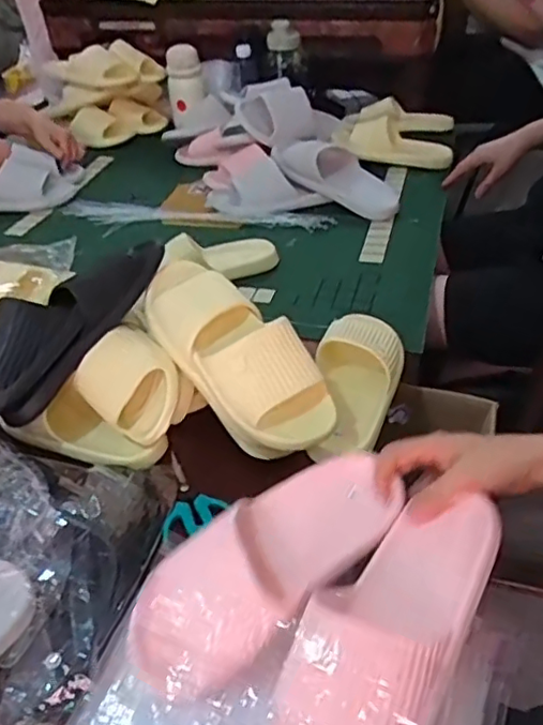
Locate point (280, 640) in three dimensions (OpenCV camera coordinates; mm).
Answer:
(6, 203, 438)

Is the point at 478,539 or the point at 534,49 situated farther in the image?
the point at 534,49

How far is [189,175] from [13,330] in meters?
0.877

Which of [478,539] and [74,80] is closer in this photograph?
[478,539]

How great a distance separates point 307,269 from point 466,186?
0.530 m

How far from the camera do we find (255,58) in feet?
5.291

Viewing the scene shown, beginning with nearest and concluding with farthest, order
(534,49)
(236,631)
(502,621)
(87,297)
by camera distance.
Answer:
(236,631), (87,297), (502,621), (534,49)

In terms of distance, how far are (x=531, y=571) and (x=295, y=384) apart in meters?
0.775

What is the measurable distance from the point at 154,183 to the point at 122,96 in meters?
0.338

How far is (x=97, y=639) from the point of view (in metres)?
0.524

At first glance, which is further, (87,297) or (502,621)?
(502,621)

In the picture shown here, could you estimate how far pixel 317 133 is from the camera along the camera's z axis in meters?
1.394

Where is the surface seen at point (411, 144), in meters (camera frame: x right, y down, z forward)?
(0.314, -0.479, 1.448)

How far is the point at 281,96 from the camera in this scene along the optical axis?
1354 millimetres

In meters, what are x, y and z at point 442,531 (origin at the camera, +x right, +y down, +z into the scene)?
(0.137, 0.135, 0.485)

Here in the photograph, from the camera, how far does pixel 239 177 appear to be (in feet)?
4.245

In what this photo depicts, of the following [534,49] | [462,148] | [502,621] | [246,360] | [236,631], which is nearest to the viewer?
[236,631]

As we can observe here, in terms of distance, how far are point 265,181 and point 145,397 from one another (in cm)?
68.6

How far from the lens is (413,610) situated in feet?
1.462

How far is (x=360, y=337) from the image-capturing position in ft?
2.644

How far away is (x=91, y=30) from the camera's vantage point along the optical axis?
1.829 metres

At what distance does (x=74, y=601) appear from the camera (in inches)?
22.34

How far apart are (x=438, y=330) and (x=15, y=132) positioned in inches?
46.33
